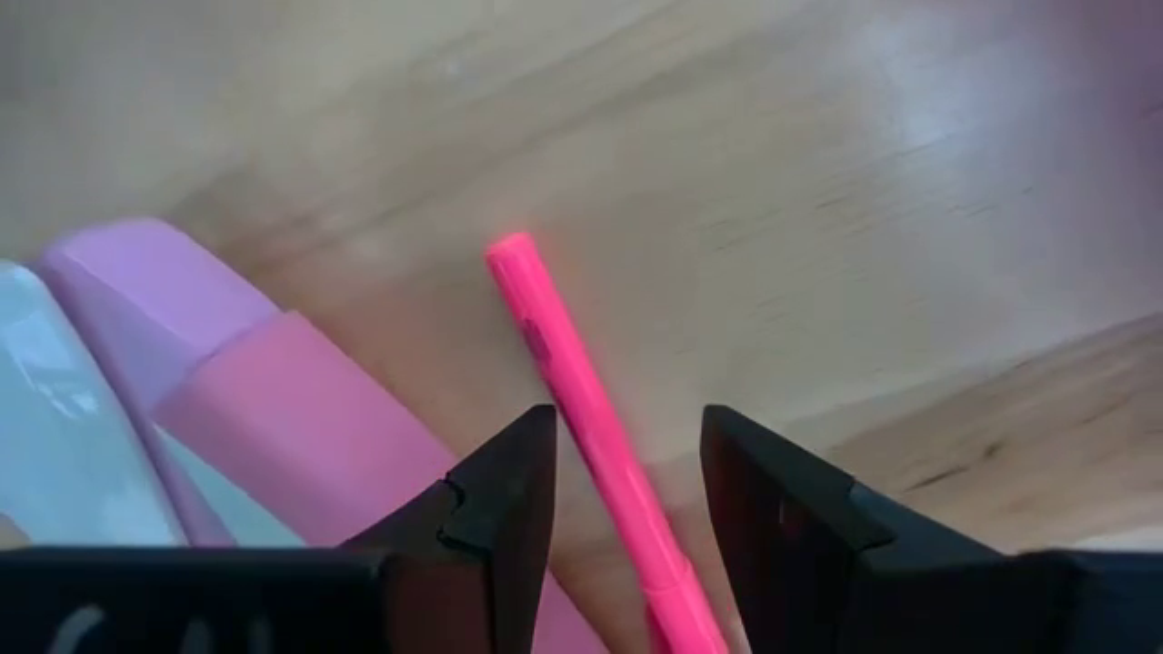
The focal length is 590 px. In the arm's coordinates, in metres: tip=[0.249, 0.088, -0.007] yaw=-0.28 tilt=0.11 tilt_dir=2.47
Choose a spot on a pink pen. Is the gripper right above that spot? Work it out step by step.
Pink pen: at (586, 436)
Where the gripper would land: (640, 403)
Offset right in the image ≈ -0.011 m
Offset up in the image ≈ -0.005 m
Image right, in the arm's axes = (cos(yaw), sin(yaw)) = (cos(-0.28), sin(-0.28)) = (0.961, -0.276)
Image up, in the arm's axes = (-sin(yaw), cos(yaw)) = (0.276, 0.961)
Move = offset right · image right + offset up · image up = -0.011 · (0.961, -0.276) + (-0.005) · (0.276, 0.961) = (-0.012, -0.002) m
Target = tip + move = (0.249, 0.088) + (-0.012, -0.002) = (0.237, 0.086) m
Length of the move = √((-0.012)² + (-0.002)²) = 0.012 m
Lined up (within 0.02 m)? 0.012 < 0.02, so yes
